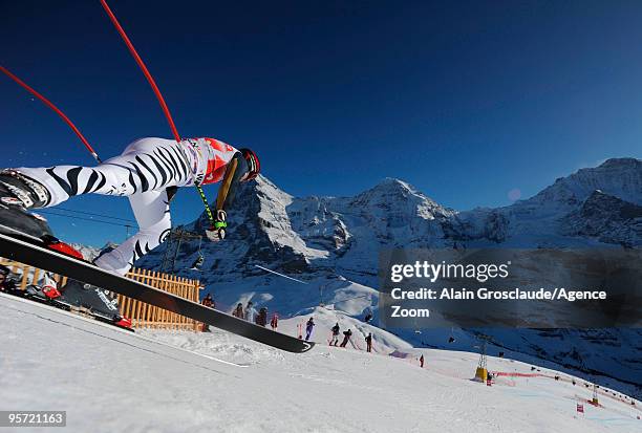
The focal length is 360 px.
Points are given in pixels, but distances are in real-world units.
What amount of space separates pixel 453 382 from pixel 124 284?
7.67 m

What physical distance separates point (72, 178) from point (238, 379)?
5.06 feet

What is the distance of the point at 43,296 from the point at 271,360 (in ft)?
9.50

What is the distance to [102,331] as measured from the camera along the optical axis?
2.48 metres

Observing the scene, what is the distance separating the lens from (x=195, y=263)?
3.98 meters

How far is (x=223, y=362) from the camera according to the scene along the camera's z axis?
2.83 m

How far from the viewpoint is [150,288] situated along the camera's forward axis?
2.37 m

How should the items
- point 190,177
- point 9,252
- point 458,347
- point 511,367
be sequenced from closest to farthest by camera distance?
1. point 9,252
2. point 190,177
3. point 511,367
4. point 458,347

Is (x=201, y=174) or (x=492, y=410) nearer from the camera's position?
(x=201, y=174)

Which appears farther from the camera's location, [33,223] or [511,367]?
[511,367]

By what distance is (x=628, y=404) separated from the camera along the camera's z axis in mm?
24062

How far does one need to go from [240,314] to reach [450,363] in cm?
1261

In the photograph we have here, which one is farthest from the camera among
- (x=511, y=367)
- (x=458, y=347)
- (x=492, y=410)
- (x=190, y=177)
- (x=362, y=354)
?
(x=458, y=347)

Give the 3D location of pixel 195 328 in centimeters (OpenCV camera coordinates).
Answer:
(-339, 303, 980)

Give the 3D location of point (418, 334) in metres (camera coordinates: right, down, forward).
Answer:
(20.06, 24.50, 75.00)

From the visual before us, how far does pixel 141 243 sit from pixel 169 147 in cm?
108

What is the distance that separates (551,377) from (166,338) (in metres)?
25.4

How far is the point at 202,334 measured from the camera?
7.06 meters

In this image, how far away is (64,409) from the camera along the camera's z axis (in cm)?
96

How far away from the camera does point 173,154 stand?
292cm

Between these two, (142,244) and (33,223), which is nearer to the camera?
(33,223)

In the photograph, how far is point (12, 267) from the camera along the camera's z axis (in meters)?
5.00

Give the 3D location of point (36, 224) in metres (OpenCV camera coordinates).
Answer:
(-1.81, 0.05, 2.31)
